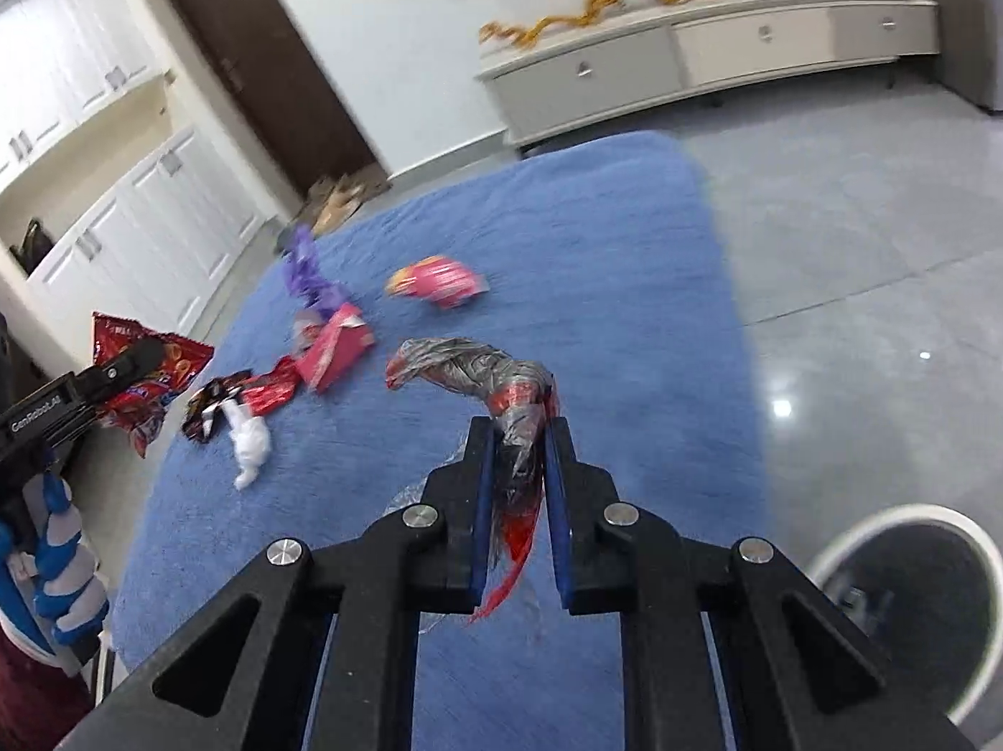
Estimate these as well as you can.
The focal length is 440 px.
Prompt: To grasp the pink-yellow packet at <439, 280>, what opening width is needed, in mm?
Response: 38 millimeters

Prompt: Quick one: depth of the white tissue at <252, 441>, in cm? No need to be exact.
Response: 30 centimeters

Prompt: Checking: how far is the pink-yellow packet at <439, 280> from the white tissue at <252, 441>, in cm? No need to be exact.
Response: 20 centimeters

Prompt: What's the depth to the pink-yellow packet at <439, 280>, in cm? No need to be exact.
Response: 32 centimeters

